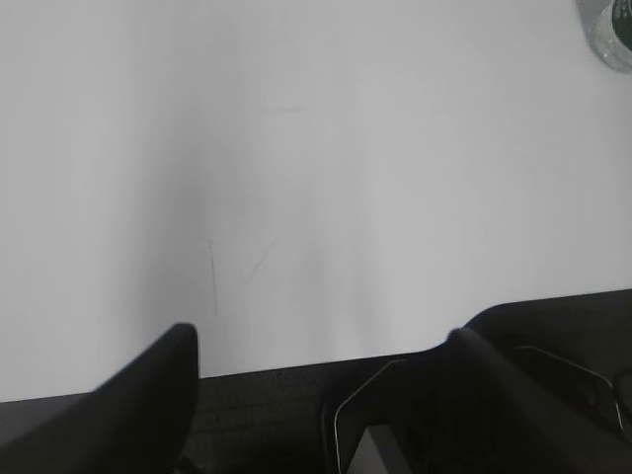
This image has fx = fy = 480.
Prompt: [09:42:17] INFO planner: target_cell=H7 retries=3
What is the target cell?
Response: H7

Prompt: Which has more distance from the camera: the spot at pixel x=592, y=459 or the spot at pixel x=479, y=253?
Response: Looking at the spot at pixel x=479, y=253 and the spot at pixel x=592, y=459, the one further back is the spot at pixel x=479, y=253.

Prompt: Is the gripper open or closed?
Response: Open.

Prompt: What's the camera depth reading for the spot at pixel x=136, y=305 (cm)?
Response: The spot at pixel x=136, y=305 sits 32.6cm from the camera.

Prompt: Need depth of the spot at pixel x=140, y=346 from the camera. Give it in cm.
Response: Seen from the camera, the spot at pixel x=140, y=346 lies at a depth of 32.1cm.

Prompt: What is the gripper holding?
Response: The gripper isn't holding anything.

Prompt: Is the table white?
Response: Yes, it's white.

